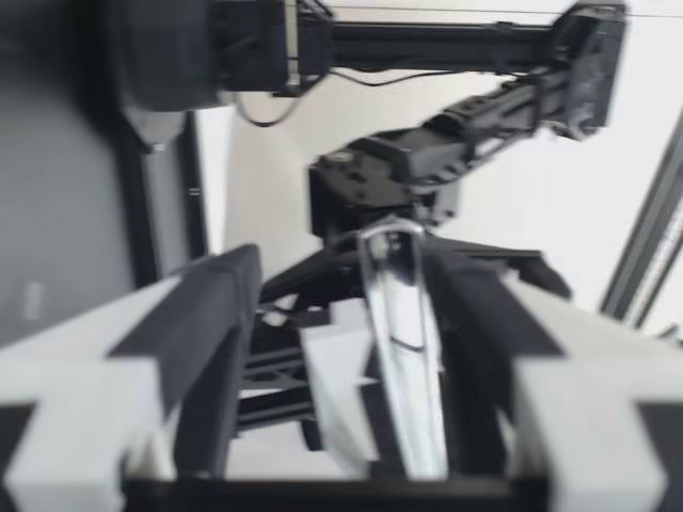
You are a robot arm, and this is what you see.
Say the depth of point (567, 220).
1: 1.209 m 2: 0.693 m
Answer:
1: 1.209 m
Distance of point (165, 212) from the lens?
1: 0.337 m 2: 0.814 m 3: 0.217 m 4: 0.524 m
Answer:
2: 0.814 m
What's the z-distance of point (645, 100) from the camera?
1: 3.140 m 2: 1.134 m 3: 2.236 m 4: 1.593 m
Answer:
2: 1.134 m
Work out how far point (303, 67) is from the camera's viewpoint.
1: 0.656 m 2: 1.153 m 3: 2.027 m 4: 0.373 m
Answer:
1: 0.656 m
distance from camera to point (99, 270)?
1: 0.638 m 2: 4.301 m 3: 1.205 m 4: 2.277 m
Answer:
1: 0.638 m
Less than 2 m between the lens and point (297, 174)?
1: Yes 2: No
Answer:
1: Yes
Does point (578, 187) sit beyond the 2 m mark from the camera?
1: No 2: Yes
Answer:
1: No
